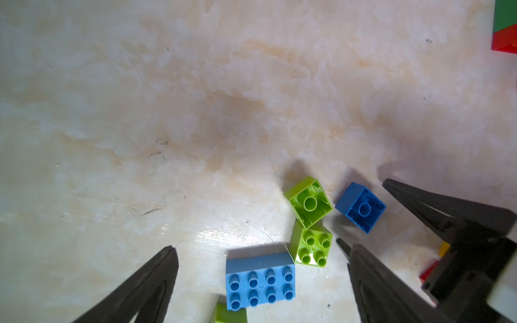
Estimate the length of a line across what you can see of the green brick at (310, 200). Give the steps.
True size: about 3.1 cm
Edge pixels: (294, 210), (324, 192)
Apparent size = sqrt((324 - 294)^2 + (210 - 192)^2) = 35 px
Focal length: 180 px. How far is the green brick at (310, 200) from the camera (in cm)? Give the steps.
Depth = focal length * true size / apparent size = 180 * 3.1 / 35 = 15.9 cm
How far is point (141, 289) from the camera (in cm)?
6.6
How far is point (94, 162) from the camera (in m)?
0.151
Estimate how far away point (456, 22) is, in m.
0.204
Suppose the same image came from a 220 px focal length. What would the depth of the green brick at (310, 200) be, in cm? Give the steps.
Depth = focal length * true size / apparent size = 220 * 3.1 / 35 = 19.5 cm
